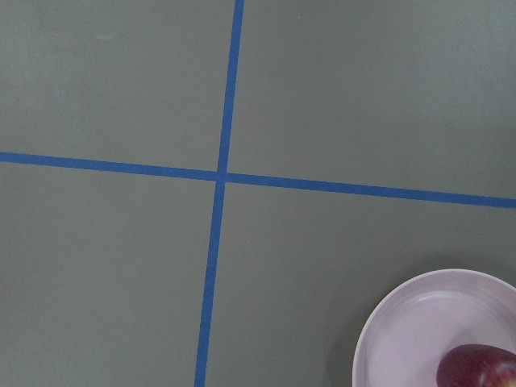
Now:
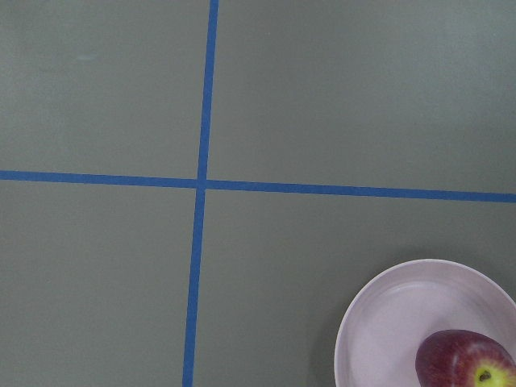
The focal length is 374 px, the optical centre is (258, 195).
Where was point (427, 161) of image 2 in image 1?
[462, 164]
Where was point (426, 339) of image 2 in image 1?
[449, 352]
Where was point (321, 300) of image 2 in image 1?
[341, 304]
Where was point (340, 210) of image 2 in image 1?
[366, 211]
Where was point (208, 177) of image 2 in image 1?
[229, 170]
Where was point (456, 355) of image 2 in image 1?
[483, 375]
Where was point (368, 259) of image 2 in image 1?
[393, 264]
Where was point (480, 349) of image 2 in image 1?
[510, 370]
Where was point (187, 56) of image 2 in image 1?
[211, 40]
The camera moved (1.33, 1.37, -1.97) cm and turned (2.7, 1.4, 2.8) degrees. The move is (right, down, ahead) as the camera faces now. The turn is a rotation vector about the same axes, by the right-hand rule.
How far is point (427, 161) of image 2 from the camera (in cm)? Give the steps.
Match in image 1: (462, 164)
Lens distortion: small
With the camera's turn undone = (462, 164) rotated by (-2.7, -1.4, -2.8) degrees = (448, 172)
Disparity in x = 448 - 427 = 21 px
Pixels from centre = 448 - 258 = 190 px
Depth = (focal length * move right - pixels from centre * move ahead) / disparity = (374 * 1.33 - 190 * (-1.97)) / 21 = (497.42 - (-374.3)) / 21 = 871.72 / 21 = 41.5 cm
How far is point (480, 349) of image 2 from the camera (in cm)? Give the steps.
Match in image 1: (510, 370)
Lens distortion: small
With the camera's turn undone = (510, 370) rotated by (-2.7, -1.4, -2.8) degrees = (511, 376)
Disparity in x = 511 - 480 = 31 px
Pixels from centre = 511 - 258 = 253 px
Depth = (focal length * move right - pixels from centre * move ahead) / disparity = (374 * 1.33 - 253 * (-1.97)) / 31 = (497.42 - (-498.41)) / 31 = 995.83 / 31 = 32.1 cm
